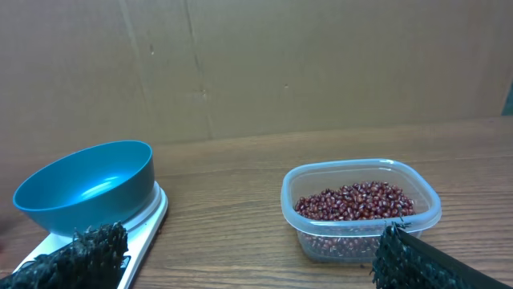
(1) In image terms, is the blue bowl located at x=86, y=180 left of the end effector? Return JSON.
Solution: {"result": true}
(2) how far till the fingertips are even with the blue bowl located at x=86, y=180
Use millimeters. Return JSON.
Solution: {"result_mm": 277}
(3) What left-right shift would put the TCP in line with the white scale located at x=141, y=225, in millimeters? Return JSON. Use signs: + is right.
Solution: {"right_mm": -154}
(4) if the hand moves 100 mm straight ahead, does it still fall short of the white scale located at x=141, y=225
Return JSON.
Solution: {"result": true}
